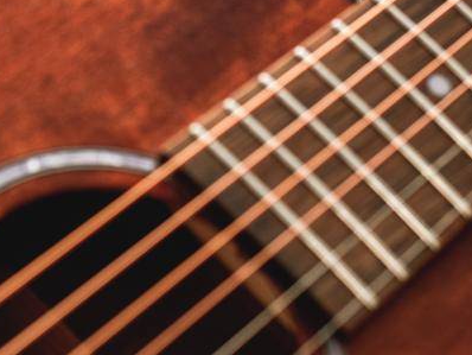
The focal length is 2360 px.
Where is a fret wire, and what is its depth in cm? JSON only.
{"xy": [319, 190], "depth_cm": 55.4}
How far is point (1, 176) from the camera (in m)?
0.550
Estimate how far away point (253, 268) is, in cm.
54.4
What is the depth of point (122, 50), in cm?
57.4
